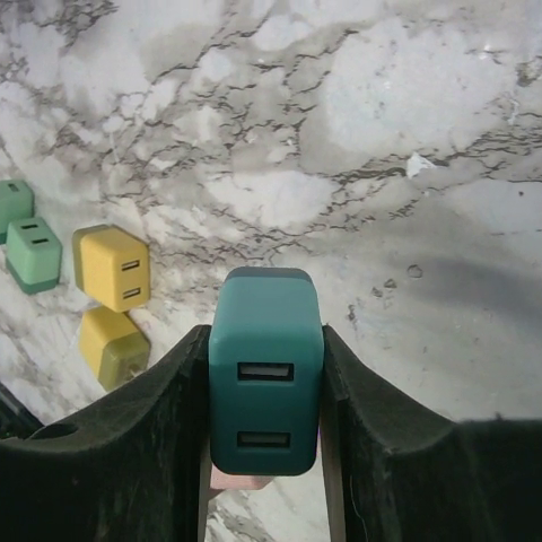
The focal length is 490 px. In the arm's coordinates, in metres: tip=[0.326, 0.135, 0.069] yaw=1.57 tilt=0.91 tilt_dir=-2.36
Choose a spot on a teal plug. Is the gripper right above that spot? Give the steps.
Teal plug: at (265, 373)
Going straight down, the gripper lands at: (372, 291)
Offset right in the picture ≈ 0.026 m, after correcting for the viewing angle (in raw pixels, the point is left of the landing spot)
Offset up in the picture ≈ 0.007 m, after correcting for the viewing angle (in raw pixels, the point is below the landing spot)
Picture right, in the arm's axes = (cos(yaw), sin(yaw)) = (cos(1.57), sin(1.57)) = (0.001, 1.000)
Picture up, in the arm's axes = (-sin(yaw), cos(yaw)) = (-1.000, 0.001)
Move = offset right · picture right + offset up · picture up = 0.026 · (0.001, 1.000) + 0.007 · (-1.000, 0.001) = (-0.007, 0.026) m
Target = tip + move = (0.326, 0.135) + (-0.007, 0.026) = (0.319, 0.161) m
Length of the move = √((-0.007)² + 0.026²) = 0.027 m
Lined up (within 0.02 m)? 0.027 ≥ 0.02, so no
